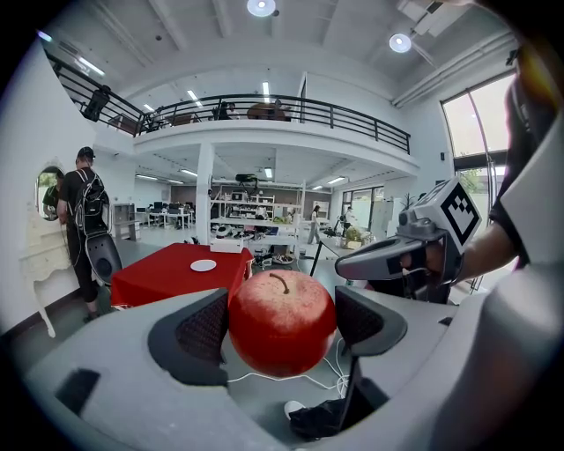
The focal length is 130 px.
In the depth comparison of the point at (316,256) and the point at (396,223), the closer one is the point at (316,256).
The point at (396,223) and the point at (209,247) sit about 4.59 m from each other.
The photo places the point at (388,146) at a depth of 2.46 m.
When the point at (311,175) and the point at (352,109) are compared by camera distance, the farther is the point at (311,175).
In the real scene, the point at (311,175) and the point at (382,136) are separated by 3.30 m, point to point.
